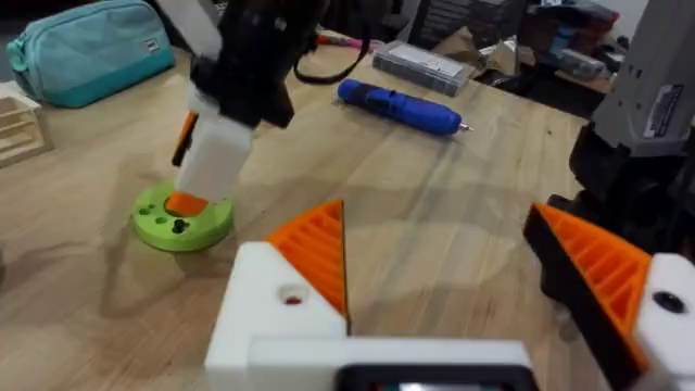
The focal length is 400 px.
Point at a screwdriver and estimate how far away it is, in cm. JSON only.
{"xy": [402, 106], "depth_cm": 62.4}
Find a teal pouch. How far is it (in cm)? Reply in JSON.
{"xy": [88, 49], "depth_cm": 50.4}
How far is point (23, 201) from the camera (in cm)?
36.5
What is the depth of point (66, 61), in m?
0.479
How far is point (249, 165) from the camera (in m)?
0.477
